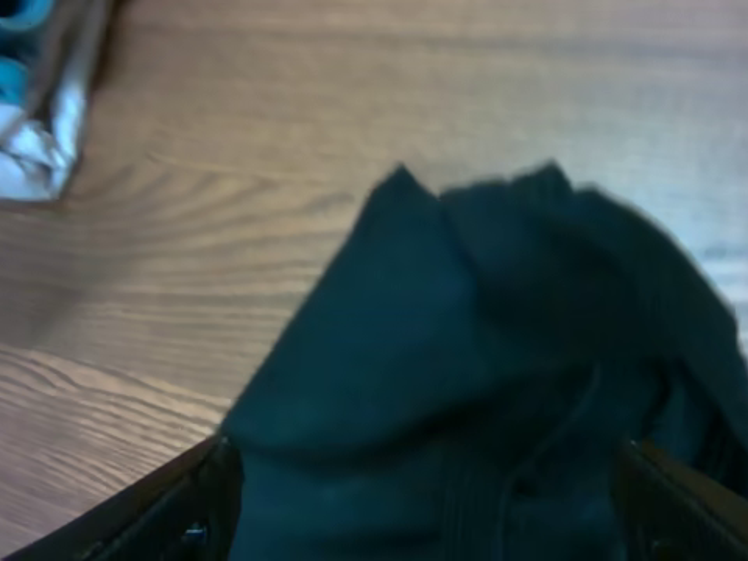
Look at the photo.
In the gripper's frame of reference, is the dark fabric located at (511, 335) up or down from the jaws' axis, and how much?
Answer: down: 1.9 in
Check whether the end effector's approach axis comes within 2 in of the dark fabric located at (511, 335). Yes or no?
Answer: no
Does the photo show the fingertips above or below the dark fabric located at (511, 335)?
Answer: below
